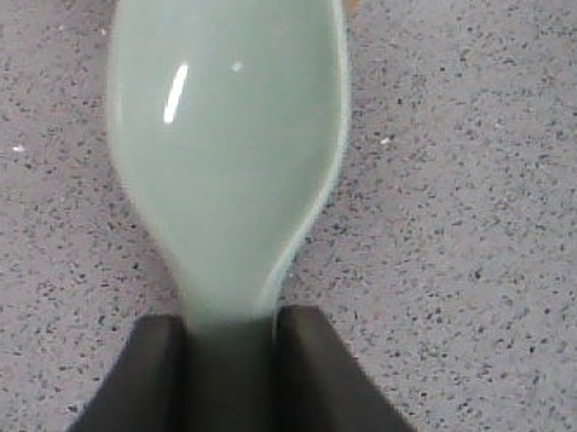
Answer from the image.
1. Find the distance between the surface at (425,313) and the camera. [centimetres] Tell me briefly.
The distance from the camera to the surface at (425,313) is 36.1 centimetres.
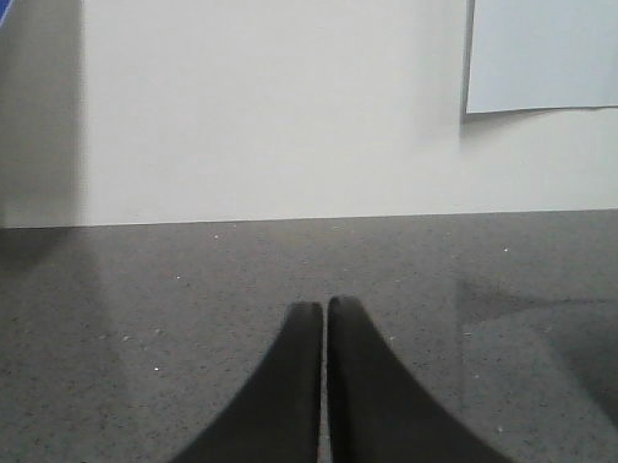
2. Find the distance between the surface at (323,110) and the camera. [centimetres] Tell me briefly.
The distance from the camera to the surface at (323,110) is 66.2 centimetres.
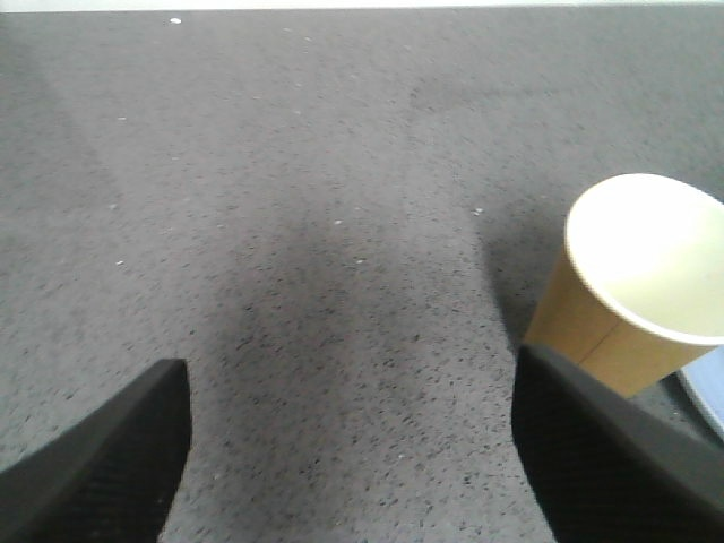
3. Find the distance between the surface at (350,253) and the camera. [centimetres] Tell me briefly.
The distance from the camera to the surface at (350,253) is 39.3 centimetres.
